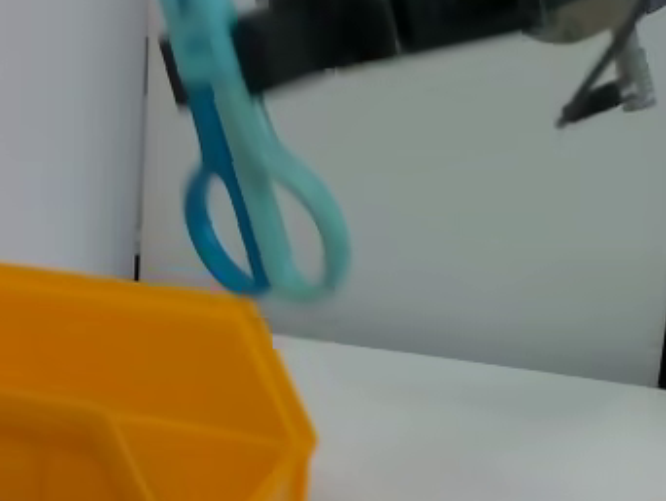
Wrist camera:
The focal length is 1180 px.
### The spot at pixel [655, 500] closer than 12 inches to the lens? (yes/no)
no

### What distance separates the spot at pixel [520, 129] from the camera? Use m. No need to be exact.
0.82 meters or so.

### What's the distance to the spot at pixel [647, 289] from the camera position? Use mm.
The spot at pixel [647, 289] sits about 826 millimeters away.

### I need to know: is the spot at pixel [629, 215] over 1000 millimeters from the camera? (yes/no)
no

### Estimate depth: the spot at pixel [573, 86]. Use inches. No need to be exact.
Around 32 inches.

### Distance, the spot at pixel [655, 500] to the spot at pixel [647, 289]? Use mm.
Roughly 223 millimeters in a straight line.

